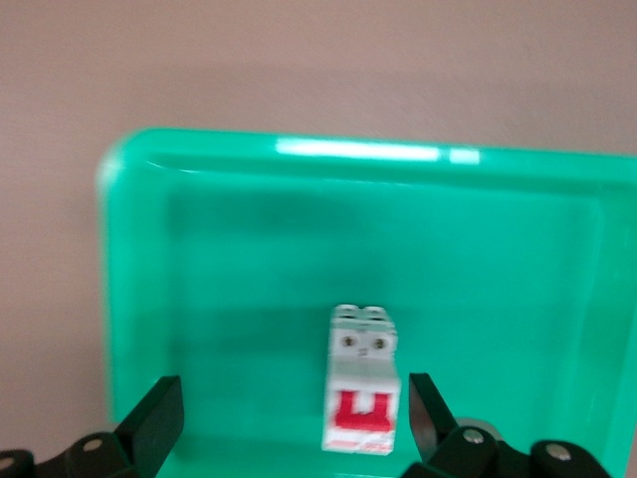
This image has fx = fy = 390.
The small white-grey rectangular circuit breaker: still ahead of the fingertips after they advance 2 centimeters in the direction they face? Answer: yep
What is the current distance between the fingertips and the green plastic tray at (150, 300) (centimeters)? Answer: around 13.9 centimeters
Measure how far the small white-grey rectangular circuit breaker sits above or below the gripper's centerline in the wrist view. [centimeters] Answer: down by 1.8 centimeters
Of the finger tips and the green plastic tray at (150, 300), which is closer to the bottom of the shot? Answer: the finger tips
